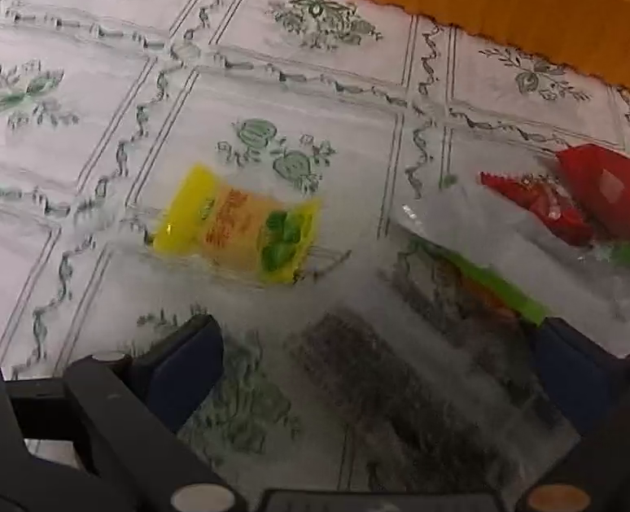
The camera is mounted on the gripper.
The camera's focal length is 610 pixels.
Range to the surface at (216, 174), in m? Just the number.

0.202

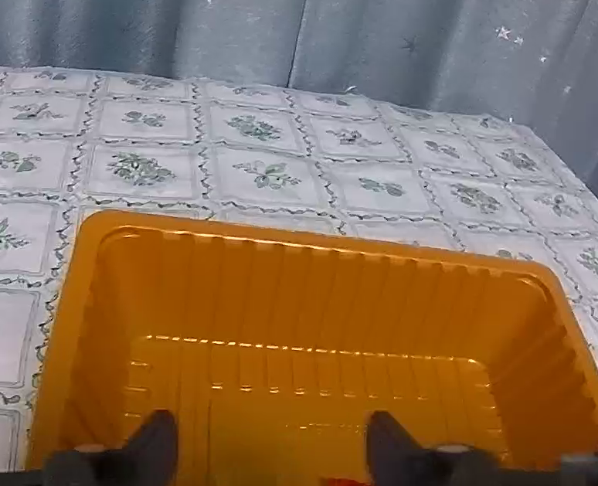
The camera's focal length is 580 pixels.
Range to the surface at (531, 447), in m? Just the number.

0.290

